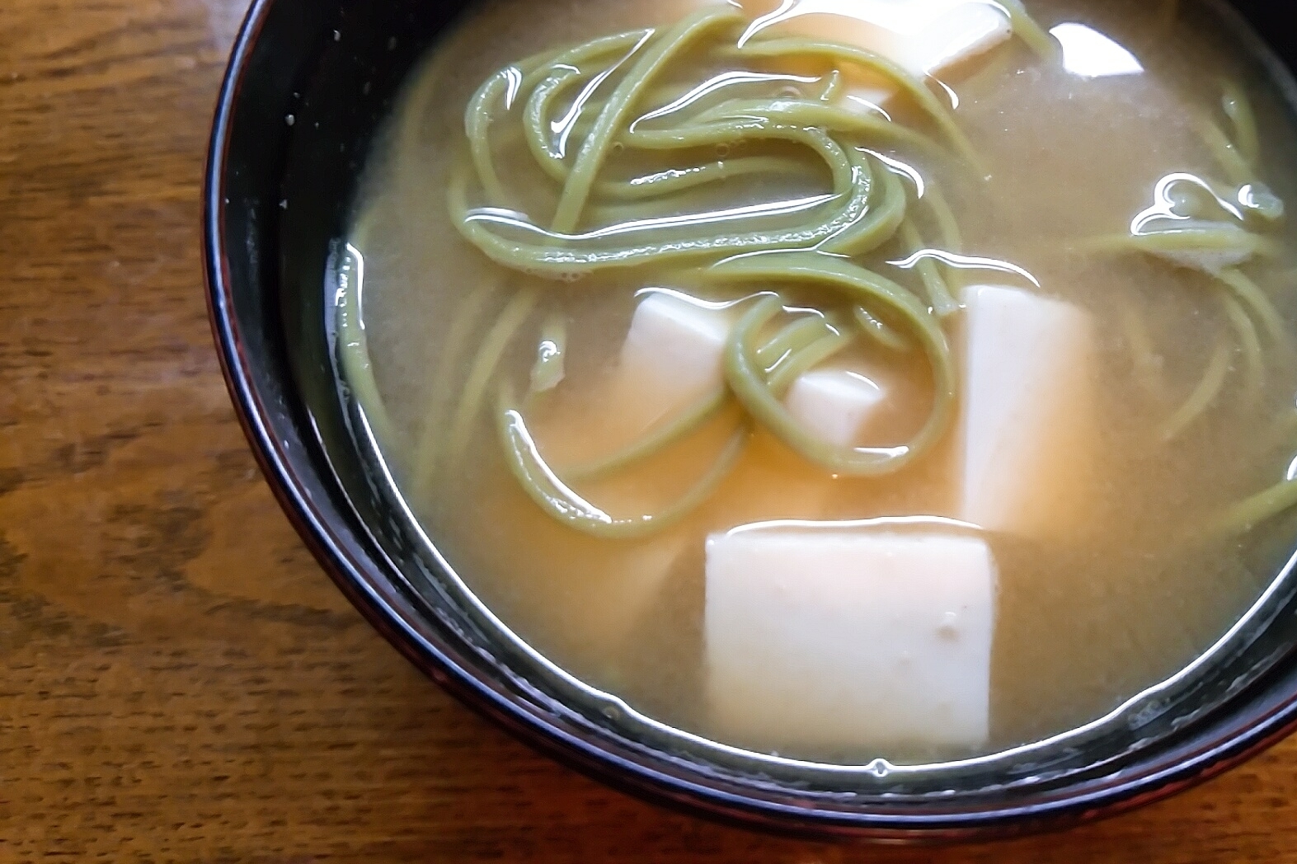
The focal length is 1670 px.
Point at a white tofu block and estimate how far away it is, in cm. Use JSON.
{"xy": [848, 636], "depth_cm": 15.8}
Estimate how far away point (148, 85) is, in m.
0.18
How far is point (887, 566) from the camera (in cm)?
15.9
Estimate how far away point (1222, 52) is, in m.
0.18
